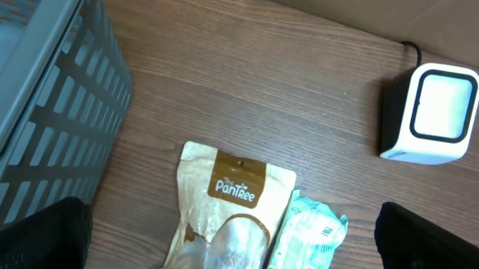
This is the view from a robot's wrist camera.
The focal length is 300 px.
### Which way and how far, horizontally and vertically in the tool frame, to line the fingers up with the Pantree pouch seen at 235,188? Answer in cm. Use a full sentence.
It's 0.5 cm right and 17.7 cm down in the gripper's frame.

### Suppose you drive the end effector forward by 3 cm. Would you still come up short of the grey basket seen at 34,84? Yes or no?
Yes

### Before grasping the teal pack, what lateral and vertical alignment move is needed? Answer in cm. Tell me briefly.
The offset is 10.3 cm right and 22.9 cm down.

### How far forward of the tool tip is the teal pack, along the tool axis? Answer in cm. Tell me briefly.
I'd say 19.7 cm.

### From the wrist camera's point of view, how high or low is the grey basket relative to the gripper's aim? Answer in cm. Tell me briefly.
Target offset 1.8 cm up.

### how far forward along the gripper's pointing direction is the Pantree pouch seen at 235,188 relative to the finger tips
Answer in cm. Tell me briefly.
21.7 cm more.

